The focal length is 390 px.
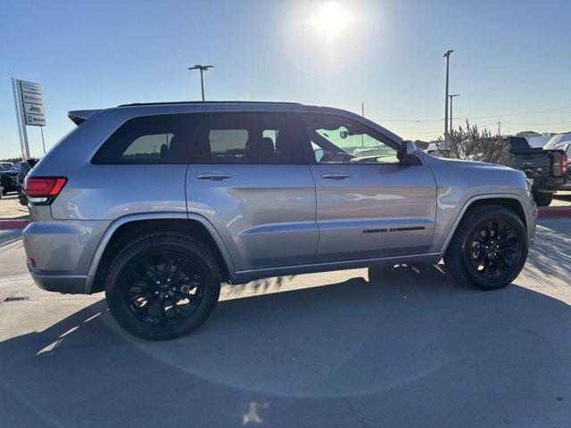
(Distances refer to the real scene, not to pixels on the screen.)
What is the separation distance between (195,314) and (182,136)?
1540 millimetres

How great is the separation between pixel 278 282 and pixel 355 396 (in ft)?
7.83

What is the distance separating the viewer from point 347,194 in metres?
3.63

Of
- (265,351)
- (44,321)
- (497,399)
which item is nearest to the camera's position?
(497,399)

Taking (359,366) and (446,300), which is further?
(446,300)

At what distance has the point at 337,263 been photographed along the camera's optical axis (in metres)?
3.76

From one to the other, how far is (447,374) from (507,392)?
0.36 metres

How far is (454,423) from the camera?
88.3 inches

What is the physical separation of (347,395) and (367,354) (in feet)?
1.78

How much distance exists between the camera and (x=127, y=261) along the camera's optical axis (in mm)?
3158

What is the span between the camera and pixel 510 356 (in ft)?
9.58

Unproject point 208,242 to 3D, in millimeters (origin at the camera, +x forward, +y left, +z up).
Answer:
(3520, 690, -259)

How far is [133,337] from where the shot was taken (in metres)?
3.44

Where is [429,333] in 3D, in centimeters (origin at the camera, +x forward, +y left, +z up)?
(330, -121, -101)

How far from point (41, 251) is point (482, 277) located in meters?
4.17

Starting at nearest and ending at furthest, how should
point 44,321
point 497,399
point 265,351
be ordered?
point 497,399 → point 265,351 → point 44,321

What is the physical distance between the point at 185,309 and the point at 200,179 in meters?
1.14

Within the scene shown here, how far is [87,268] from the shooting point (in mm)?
3148

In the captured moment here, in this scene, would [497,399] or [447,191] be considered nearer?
[497,399]

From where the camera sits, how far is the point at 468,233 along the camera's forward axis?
4.07 meters

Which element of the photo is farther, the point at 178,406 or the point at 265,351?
the point at 265,351

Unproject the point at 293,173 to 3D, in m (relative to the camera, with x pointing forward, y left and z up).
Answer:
(3.51, -0.07, 0.36)

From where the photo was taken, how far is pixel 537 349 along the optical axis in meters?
3.01
